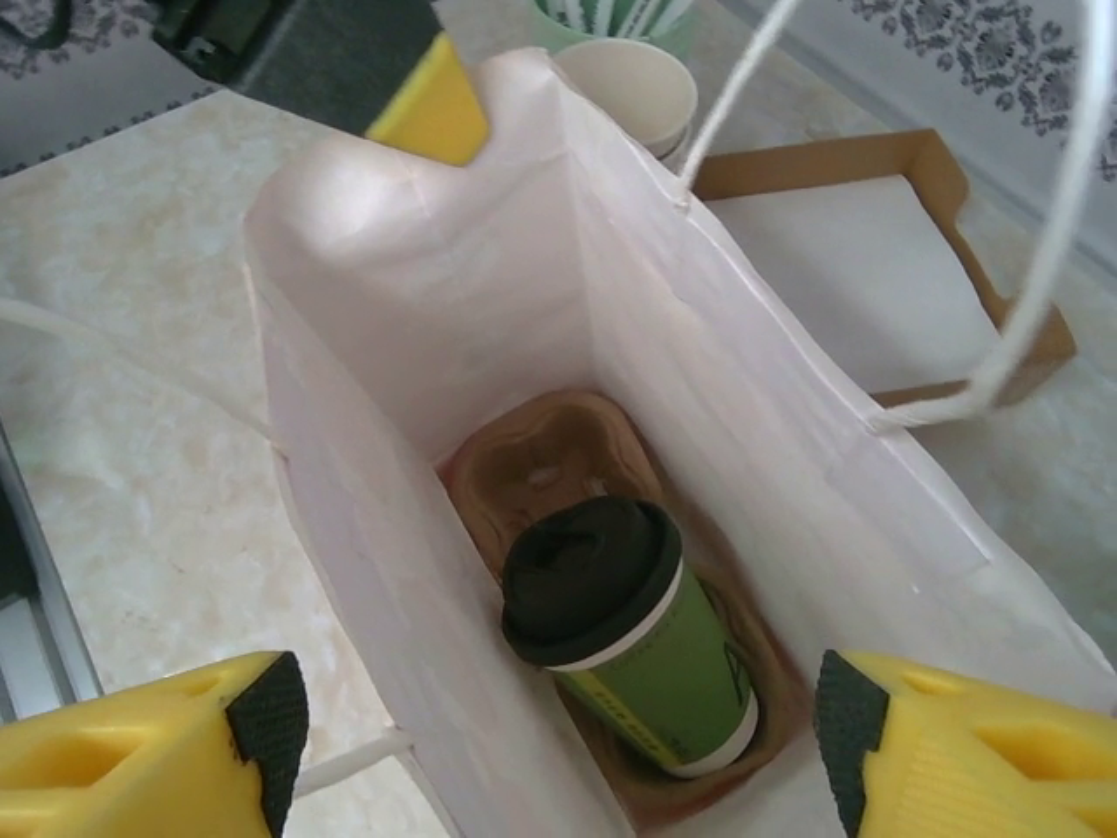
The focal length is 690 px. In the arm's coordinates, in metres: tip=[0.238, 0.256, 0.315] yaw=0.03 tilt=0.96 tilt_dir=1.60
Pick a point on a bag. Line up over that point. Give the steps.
Bag: pixel (437, 332)
Going straight down, the gripper lands at: (563, 778)
Error right in the image: about -0.050 m
Error up in the image: about 0.158 m
Image right, in the arm's axes = (cos(yaw), sin(yaw)) = (cos(0.03), sin(0.03)) = (1.000, 0.030)
Image up, in the arm's axes = (-sin(yaw), cos(yaw)) = (-0.030, 1.000)
Move = error right * image right + error up * image up = -0.050 * (1.000, 0.030) + 0.158 * (-0.030, 1.000) = (-0.055, 0.157) m
Target = tip + move = (0.238, 0.256) + (-0.055, 0.157) = (0.183, 0.413) m
Length of the move = sqrt((-0.055)^2 + 0.157^2) = 0.166 m
Lined up to begin with (within 0.02 m)? 0.166 >= 0.02, so no
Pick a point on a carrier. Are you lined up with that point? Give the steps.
Carrier: pixel (541, 458)
Going straight down, the gripper lands at: (563, 778)
Error right in the image: about -0.011 m
Error up in the image: about 0.162 m
Image right, in the arm's axes = (cos(yaw), sin(yaw)) = (cos(0.03), sin(0.03)) = (1.000, 0.030)
Image up, in the arm's axes = (-sin(yaw), cos(yaw)) = (-0.030, 1.000)
Move = error right * image right + error up * image up = -0.011 * (1.000, 0.030) + 0.162 * (-0.030, 1.000) = (-0.016, 0.162) m
Target = tip + move = (0.238, 0.256) + (-0.016, 0.162) = (0.222, 0.418) m
Length of the move = sqrt((-0.016)^2 + 0.162^2) = 0.163 m
Lined up (within 0.02 m)? 0.163 >= 0.02, so no
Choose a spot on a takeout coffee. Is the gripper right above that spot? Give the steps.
Takeout coffee: pixel (620, 655)
Going straight down, the gripper lands at: (563, 778)
Error right in the image: about 0.023 m
Error up in the image: about 0.038 m
Image right, in the arm's axes = (cos(yaw), sin(yaw)) = (cos(0.03), sin(0.03)) = (1.000, 0.030)
Image up, in the arm's axes = (-sin(yaw), cos(yaw)) = (-0.030, 1.000)
Move = error right * image right + error up * image up = 0.023 * (1.000, 0.030) + 0.038 * (-0.030, 1.000) = (0.022, 0.039) m
Target = tip + move = (0.238, 0.256) + (0.022, 0.039) = (0.260, 0.295) m
Length of the move = sqrt(0.022^2 + 0.039^2) = 0.045 m
Lined up (within 0.02 m)? 0.045 >= 0.02, so no
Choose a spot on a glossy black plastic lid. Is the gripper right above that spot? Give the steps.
Glossy black plastic lid: pixel (590, 582)
Going straight down, the gripper lands at: (563, 778)
Error right in the image: about 0.012 m
Error up in the image: about 0.065 m
Image right, in the arm's axes = (cos(yaw), sin(yaw)) = (cos(0.03), sin(0.03)) = (1.000, 0.030)
Image up, in the arm's axes = (-sin(yaw), cos(yaw)) = (-0.030, 1.000)
Move = error right * image right + error up * image up = 0.012 * (1.000, 0.030) + 0.065 * (-0.030, 1.000) = (0.010, 0.065) m
Target = tip + move = (0.238, 0.256) + (0.010, 0.065) = (0.248, 0.321) m
Length of the move = sqrt(0.010^2 + 0.065^2) = 0.066 m
Lined up (within 0.02 m)? 0.066 >= 0.02, so no
